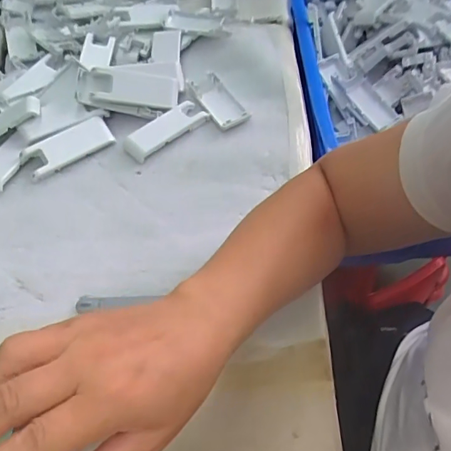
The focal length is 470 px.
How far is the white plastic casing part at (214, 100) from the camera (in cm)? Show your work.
Opposite edges: (199, 80), (238, 125)
Actual size ≈ 7.2 cm
Apparent size = √((238 - 199)² + (125 - 80)²) = 60 px
Distance from the camera = focal length × actual size / apparent size = 470 × 7.2 / 60 = 56.4 cm
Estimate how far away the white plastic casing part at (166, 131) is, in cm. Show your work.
Opposite edges: (132, 156), (203, 111)
Actual size ≈ 9.9 cm
Apparent size = √((203 - 132)² + (156 - 111)²) = 84 px
Distance from the camera = focal length × actual size / apparent size = 470 × 9.9 / 84 = 55.4 cm
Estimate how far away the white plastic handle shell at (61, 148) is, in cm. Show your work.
Opposite edges: (19, 165), (106, 125)
Actual size ≈ 10.9 cm
Apparent size = √((106 - 19)² + (165 - 125)²) = 96 px
Distance from the camera = focal length × actual size / apparent size = 470 × 10.9 / 96 = 53.4 cm
